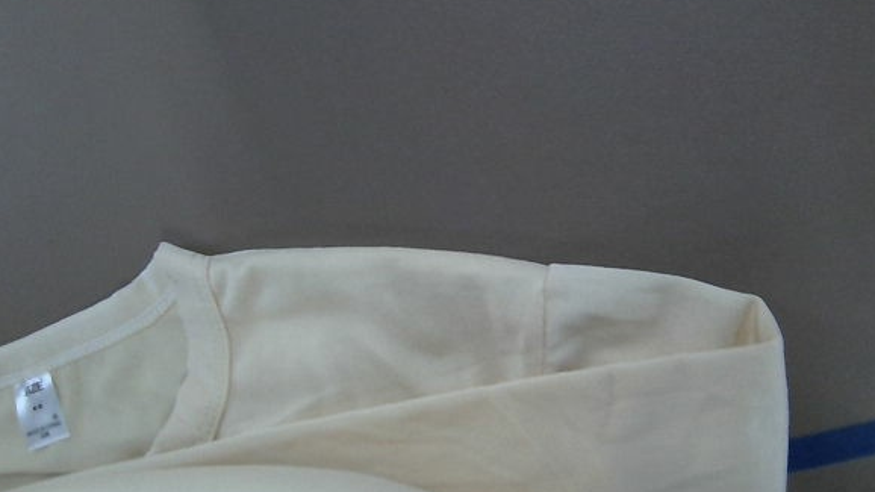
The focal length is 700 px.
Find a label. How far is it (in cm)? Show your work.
Pixel: (38, 403)
Endpoints: (28, 379), (49, 444)
Span in the image = sqrt((49 - 28)**2 + (444 - 379)**2) = 68 px
True span ~ 2.6 cm
Distance = focal length * true span / span in the image = 700 * 2.6 / 68 = 26.8 cm
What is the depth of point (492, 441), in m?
0.22
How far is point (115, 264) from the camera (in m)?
0.25
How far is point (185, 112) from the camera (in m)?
0.24
